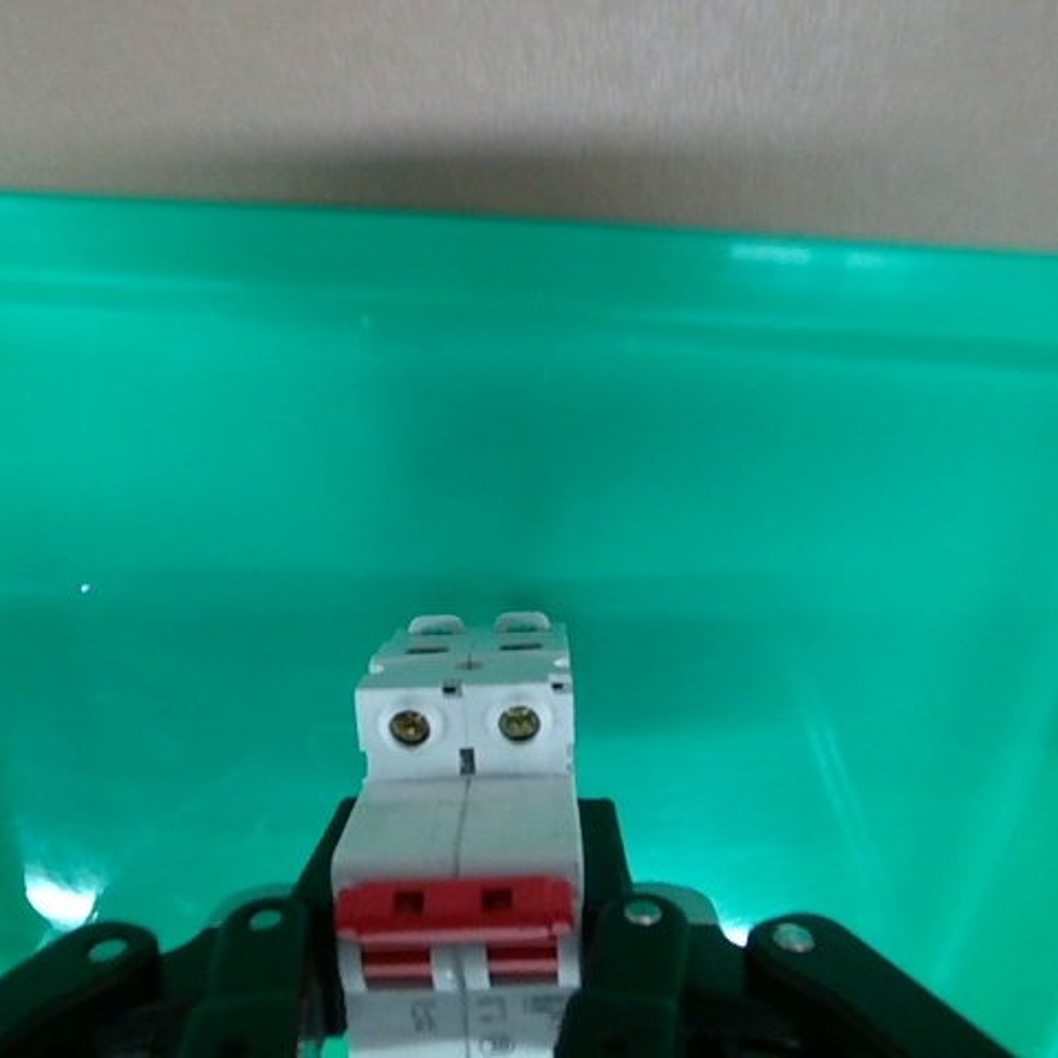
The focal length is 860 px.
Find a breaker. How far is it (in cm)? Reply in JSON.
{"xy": [455, 865], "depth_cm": 12.6}
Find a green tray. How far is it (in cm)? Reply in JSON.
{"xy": [867, 516], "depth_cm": 18.3}
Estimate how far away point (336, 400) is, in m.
0.18
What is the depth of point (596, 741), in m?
0.21
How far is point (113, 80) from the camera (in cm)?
15.6
